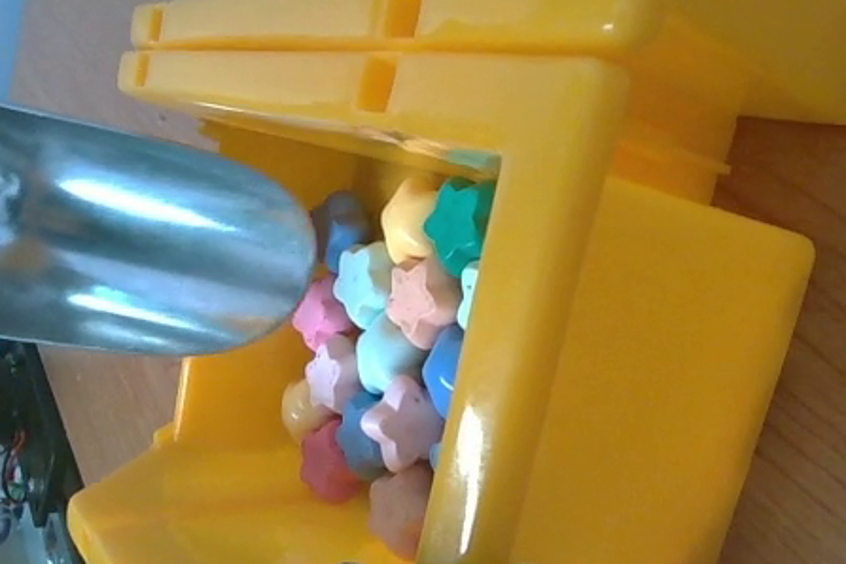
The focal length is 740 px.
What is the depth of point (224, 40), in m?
0.141
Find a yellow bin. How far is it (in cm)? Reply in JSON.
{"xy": [581, 70], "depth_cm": 7.3}
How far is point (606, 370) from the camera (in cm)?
10.2
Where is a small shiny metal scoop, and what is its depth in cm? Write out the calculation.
Position in the image: (106, 203)
Endpoints: (46, 341), (84, 123)
Apparent span = √((84 - 46)² + (341 - 123)²) = 221 px
Physical span ≈ 5.6 cm
Depth = focal length · physical span / apparent span = 740 · 5.6 / 221 = 18.8 cm
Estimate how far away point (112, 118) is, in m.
0.430
